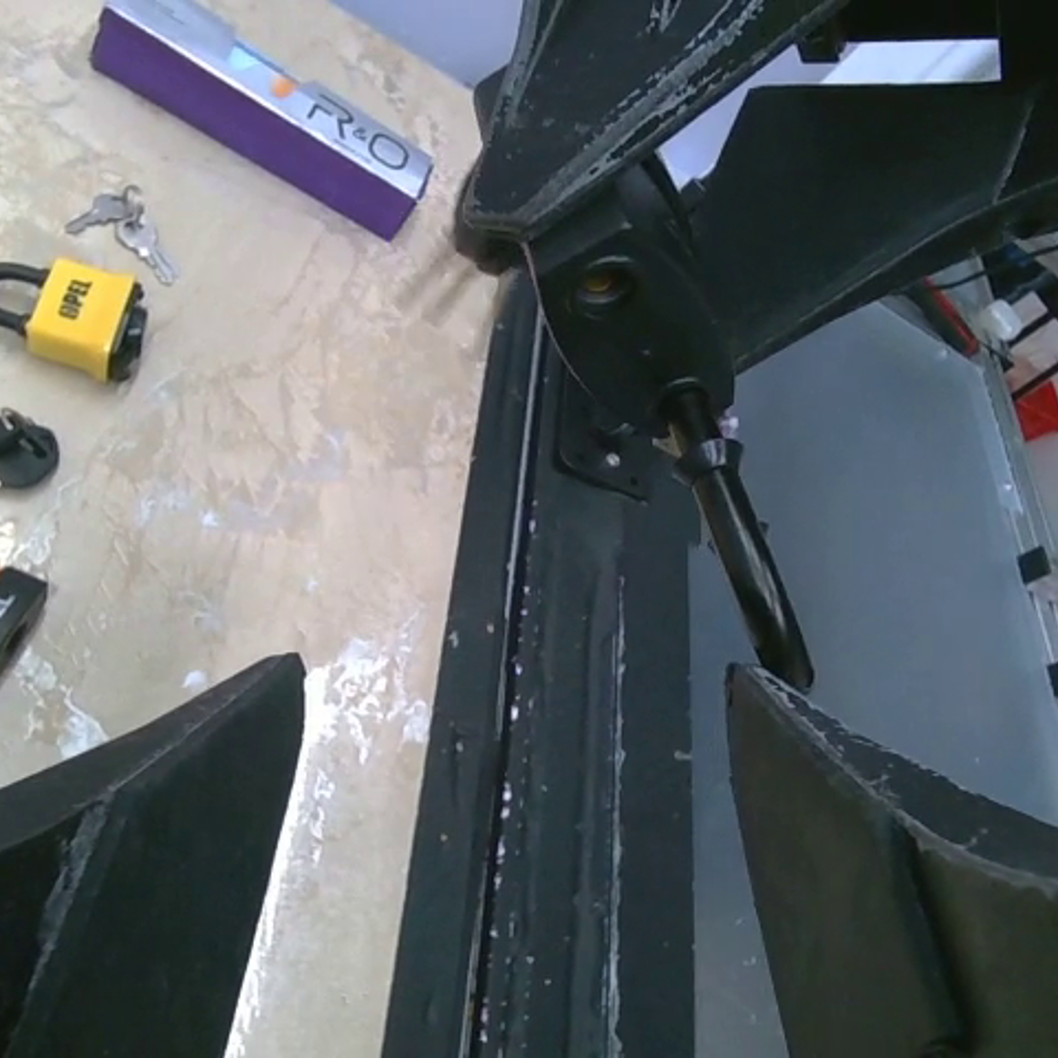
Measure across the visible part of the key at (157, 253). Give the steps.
Physical size ~ 3.7 cm
Endpoints: (125, 221), (177, 273)
Size in pixels = sqrt((177 - 125)**2 + (273 - 221)**2) = 74 px
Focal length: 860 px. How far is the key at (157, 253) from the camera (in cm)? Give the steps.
Depth = focal length * physical size / size in pixels = 860 * 3.7 / 74 = 43.0 cm
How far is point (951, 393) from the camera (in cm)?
88.8
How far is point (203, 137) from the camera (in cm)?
49.5
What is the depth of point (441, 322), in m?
0.534
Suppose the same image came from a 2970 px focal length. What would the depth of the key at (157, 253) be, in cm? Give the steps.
Depth = focal length * physical size / size in pixels = 2970 * 3.7 / 74 = 148.5 cm
